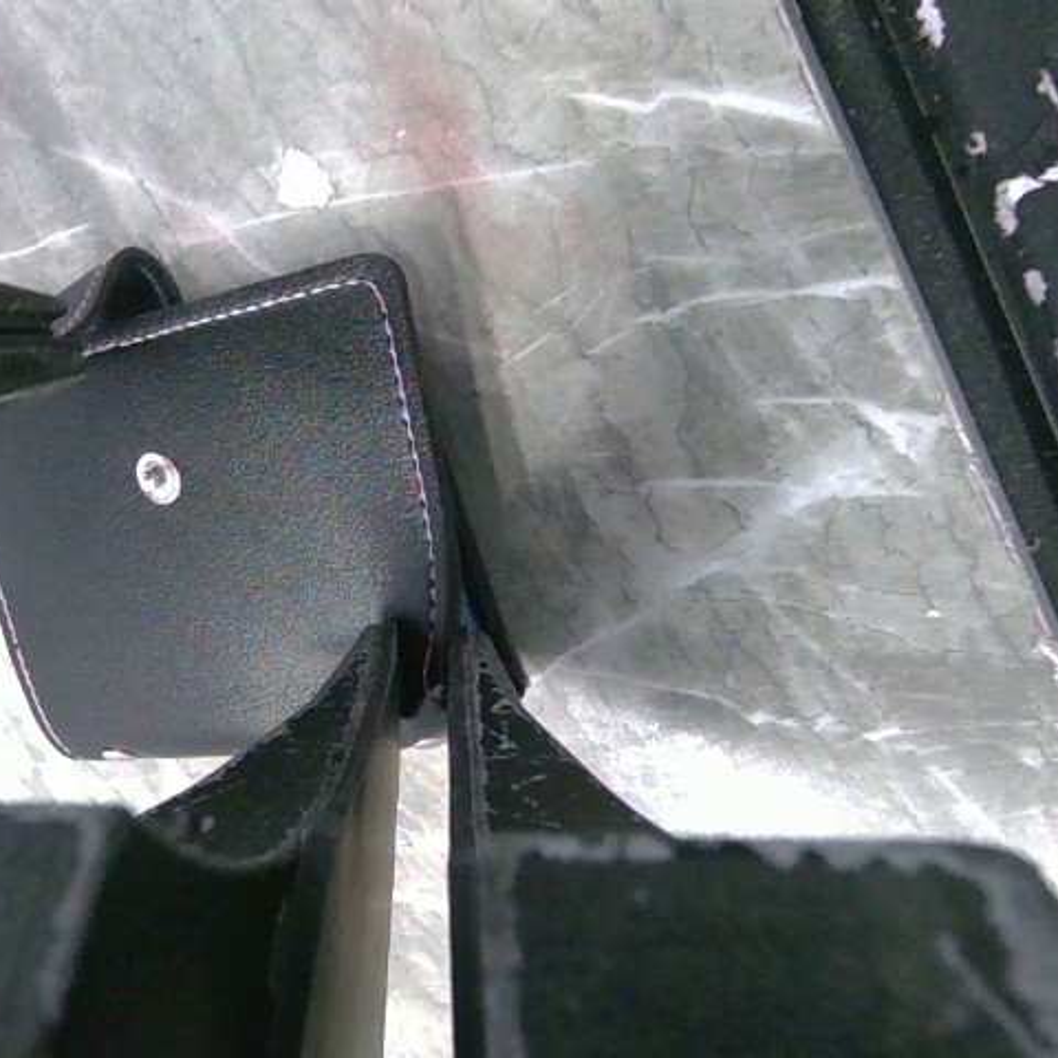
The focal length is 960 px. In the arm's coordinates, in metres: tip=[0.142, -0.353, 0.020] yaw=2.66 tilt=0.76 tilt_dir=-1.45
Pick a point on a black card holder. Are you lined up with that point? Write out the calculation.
Black card holder: pixel (206, 508)
Going straight down, the gripper lands at: (468, 624)
Gap right in the image ≈ -0.039 m
Gap up in the image ≈ 0.019 m
Image right, in the arm's axes = (cos(yaw), sin(yaw)) = (cos(2.66), sin(2.66)) = (-0.886, 0.463)
Image up, in the arm's axes = (-sin(yaw), cos(yaw)) = (-0.463, -0.886)
Move = gap right × image right + gap up × image up = -0.039 × (-0.886, 0.463) + 0.019 × (-0.463, -0.886) = (0.026, -0.035) m
Goal = tip + move = (0.142, -0.353) + (0.026, -0.035) = (0.168, -0.388) m
Distance to move = √(0.026² + (-0.035)²) = 0.044 m
Lined up (within 0.02 m)? 0.044 ≥ 0.02, so no
